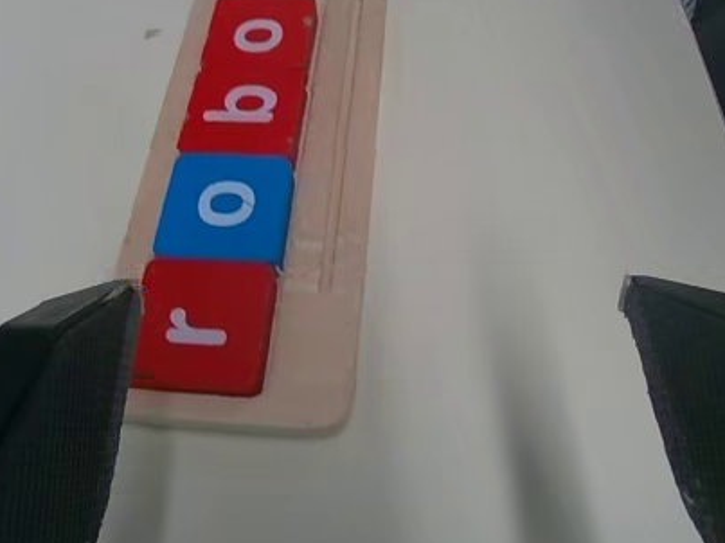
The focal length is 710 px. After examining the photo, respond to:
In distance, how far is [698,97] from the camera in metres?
0.19

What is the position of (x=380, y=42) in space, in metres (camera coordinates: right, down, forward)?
(0.005, -0.066, 0.203)

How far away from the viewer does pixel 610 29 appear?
203mm

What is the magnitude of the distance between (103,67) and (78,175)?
41mm

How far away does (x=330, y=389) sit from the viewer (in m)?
0.15

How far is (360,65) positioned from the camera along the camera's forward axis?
0.652 ft

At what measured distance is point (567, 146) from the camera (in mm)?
183

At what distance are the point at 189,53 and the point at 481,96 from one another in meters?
0.09

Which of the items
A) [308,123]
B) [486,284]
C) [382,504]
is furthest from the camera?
[308,123]

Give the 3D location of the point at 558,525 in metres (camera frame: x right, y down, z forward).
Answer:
(0.037, 0.048, 0.139)

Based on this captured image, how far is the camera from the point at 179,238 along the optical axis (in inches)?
6.52

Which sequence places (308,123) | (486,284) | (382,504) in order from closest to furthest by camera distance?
(382,504)
(486,284)
(308,123)

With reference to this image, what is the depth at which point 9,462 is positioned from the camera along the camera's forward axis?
64mm

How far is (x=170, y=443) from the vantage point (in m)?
0.15

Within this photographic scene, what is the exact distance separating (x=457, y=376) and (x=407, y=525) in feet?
0.11

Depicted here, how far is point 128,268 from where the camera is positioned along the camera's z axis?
0.17 m

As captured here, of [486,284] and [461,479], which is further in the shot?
[486,284]

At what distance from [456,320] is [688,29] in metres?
0.12

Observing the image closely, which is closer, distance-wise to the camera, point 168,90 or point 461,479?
point 461,479

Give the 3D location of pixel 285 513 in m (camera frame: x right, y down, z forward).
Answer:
(-0.015, 0.048, 0.142)

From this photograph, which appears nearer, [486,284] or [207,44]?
[486,284]

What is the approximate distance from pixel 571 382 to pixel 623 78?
0.297 feet

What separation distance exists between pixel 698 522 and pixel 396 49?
15.2 cm
